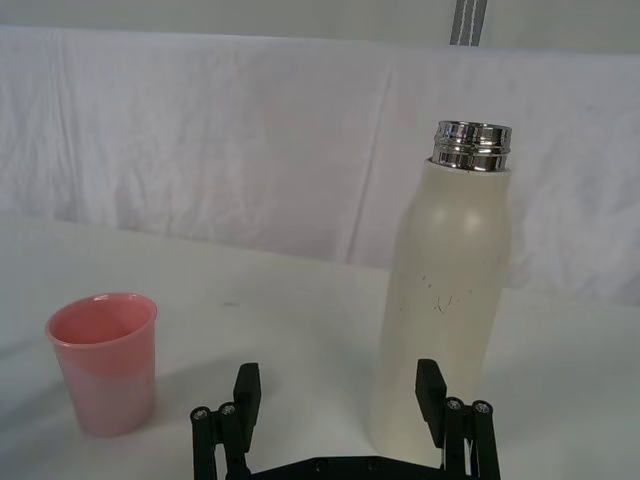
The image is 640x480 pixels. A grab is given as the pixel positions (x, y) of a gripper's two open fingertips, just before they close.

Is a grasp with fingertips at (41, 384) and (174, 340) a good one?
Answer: Yes

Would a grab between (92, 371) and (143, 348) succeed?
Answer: No

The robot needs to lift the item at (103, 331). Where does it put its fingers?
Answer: [[33, 370], [175, 335]]

